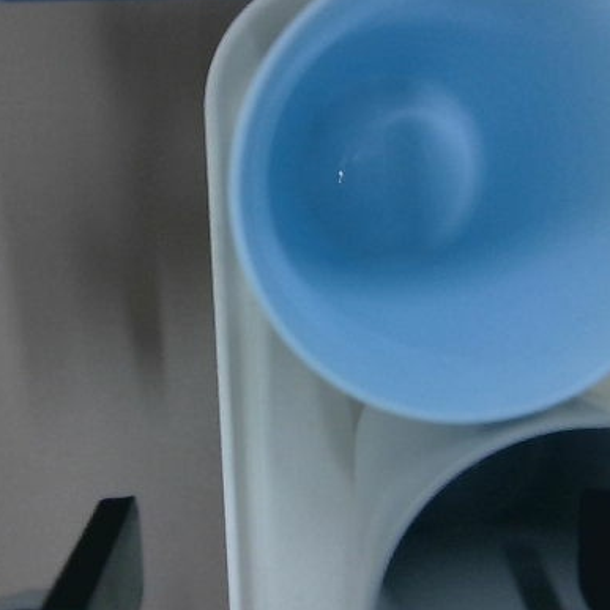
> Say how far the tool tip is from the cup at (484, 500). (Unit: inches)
2.6 inches away.
